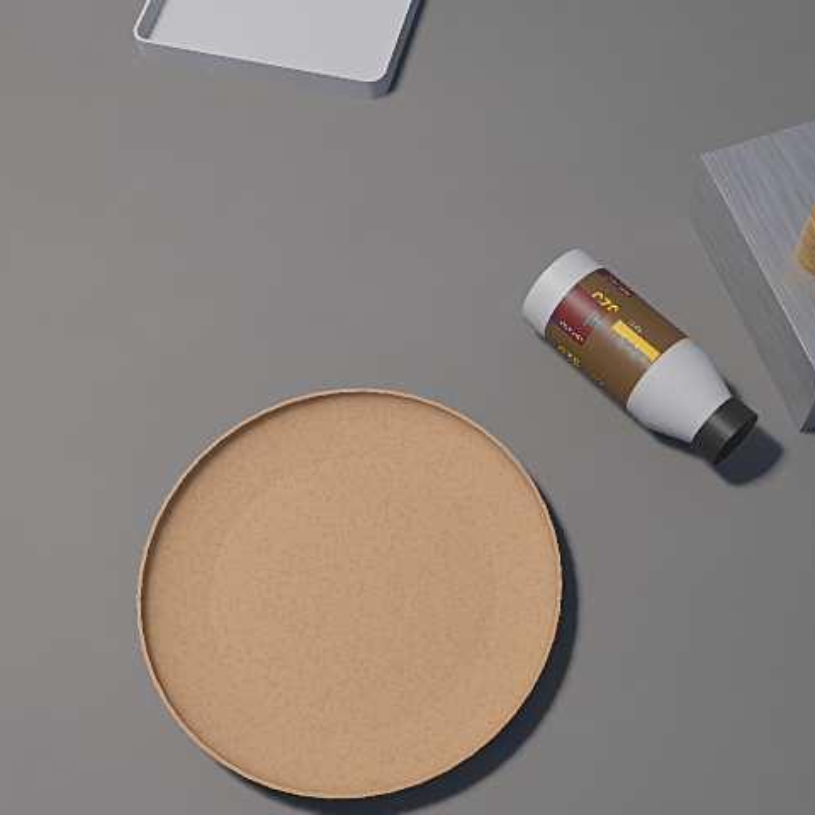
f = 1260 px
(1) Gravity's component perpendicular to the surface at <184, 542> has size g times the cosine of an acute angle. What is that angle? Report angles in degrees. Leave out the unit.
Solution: 20
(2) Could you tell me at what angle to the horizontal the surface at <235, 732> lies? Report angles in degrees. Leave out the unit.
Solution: 20
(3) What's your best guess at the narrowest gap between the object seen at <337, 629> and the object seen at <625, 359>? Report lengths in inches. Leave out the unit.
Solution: 2
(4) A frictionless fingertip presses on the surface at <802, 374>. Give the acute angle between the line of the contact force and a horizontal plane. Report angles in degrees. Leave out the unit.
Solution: 0
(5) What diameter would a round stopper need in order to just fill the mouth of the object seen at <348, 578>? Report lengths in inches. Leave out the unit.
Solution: 7
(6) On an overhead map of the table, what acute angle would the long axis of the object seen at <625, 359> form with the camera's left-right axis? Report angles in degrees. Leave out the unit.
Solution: 47
